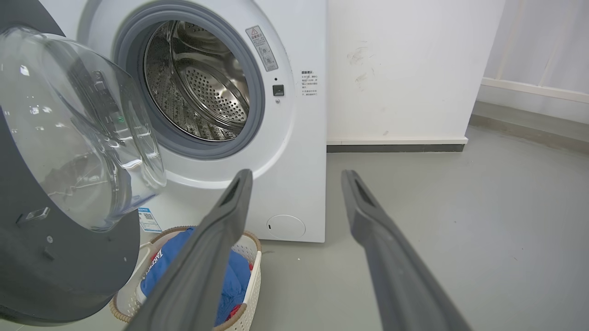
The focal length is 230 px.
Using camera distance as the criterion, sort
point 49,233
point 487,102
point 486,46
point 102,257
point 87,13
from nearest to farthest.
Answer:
point 49,233 → point 102,257 → point 87,13 → point 486,46 → point 487,102

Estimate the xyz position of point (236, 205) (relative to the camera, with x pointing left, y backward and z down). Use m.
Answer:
(0.022, -0.089, 0.017)

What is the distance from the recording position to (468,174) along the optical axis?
950mm

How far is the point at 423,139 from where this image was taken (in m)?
1.081

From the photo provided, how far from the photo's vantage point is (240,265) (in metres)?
0.567

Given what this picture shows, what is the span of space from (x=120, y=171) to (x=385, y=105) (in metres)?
1.009

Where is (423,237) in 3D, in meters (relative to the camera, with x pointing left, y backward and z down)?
(-0.411, -0.704, 0.241)

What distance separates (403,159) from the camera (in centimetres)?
108.0

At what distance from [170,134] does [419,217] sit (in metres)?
0.826

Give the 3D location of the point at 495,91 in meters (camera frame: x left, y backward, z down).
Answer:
(-1.282, -1.387, -0.439)

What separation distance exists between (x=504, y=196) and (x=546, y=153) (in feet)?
1.714

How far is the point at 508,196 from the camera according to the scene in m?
0.820

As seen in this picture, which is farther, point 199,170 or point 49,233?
point 199,170

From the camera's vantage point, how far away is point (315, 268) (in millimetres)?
645

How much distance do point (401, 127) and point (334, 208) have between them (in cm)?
53.9

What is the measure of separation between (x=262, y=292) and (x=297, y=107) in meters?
0.485

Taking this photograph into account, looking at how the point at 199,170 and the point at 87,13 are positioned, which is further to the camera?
the point at 199,170

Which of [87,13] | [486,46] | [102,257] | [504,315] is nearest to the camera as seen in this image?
[102,257]

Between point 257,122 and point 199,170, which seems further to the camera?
point 199,170

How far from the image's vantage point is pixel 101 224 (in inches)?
10.84

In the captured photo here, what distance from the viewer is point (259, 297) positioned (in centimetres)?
58.5

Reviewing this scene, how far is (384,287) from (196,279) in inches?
2.18

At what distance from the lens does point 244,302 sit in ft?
1.398
